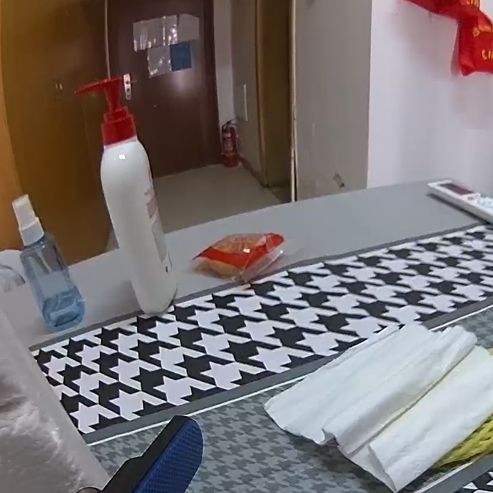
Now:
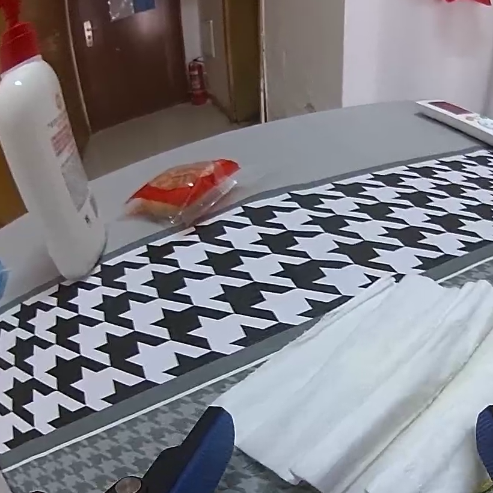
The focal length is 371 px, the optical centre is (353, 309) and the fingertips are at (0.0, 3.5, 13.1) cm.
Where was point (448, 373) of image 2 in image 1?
[427, 383]
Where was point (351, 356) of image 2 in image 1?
[363, 374]
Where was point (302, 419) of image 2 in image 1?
[329, 411]
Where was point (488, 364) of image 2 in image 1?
[457, 379]
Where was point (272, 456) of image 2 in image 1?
[308, 432]
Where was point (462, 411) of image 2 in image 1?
[435, 407]
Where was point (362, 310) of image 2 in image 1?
[373, 347]
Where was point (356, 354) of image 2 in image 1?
[367, 373]
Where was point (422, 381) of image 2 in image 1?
[407, 386]
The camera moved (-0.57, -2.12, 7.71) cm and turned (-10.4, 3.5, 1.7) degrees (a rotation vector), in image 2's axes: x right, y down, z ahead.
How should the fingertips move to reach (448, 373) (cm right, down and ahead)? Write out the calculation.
In image 1: (427, 383)
Lens distortion: small
With the camera's turn undone = (427, 383) rotated by (10.4, -3.5, -1.7) degrees = (404, 312)
Shift in y = 312 - 373 = -61 px
Pixels from centre = 312 - 309 = 3 px
Depth = (focal length × move down - pixels from centre × move ahead) / shift = (371 × (-2.12) - 3 × 7.71) / (-61) = (-786.52 - 23.13) / (-61) = -809.65 / (-61) = 13.3 cm
Right of the camera = (x - centre x) × depth / focal length = (448 - 353) × 13.3 / 371 = 3.4 cm
Down from the camera = (y - centre y) × depth / focal length = (373 - 309) × 13.3 / 371 = 2.3 cm
From the fingertips = (right, down, depth) - fingertips = (3.4, 2.3, 13.3) - (0.0, 3.5, 13.1) = (3.4, -1.2, 0.2) cm
Is that point where the fingertips would close? maybe
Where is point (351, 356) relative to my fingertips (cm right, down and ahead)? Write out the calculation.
In image 1: (363, 374)
Lens distortion: small
With the camera's turn undone = (363, 374) rotated by (10.4, -3.5, -1.7) degrees = (341, 306)
Shift in y = 306 - 356 = -50 px
Pixels from centre = 306 - 309 = -3 px
Depth = (focal length × move down - pixels from centre × move ahead) / shift = (371 × (-2.12) - (-3) × 7.71) / (-50) = (-786.52 - (-23.13)) / (-50) = -763.39 / (-50) = 15.3 cm
Right of the camera = (x - centre x) × depth / focal length = (351 - 353) × 15.3 / 371 = -0.1 cm
Down from the camera = (y - centre y) × depth / focal length = (356 - 309) × 15.3 / 371 = 1.9 cm
From the fingertips = (right, down, depth) - fingertips = (-0.1, 1.9, 15.3) - (0.0, 3.5, 13.1) = (-0.1, -1.6, 2.2) cm
Is that point where the fingertips would close? no
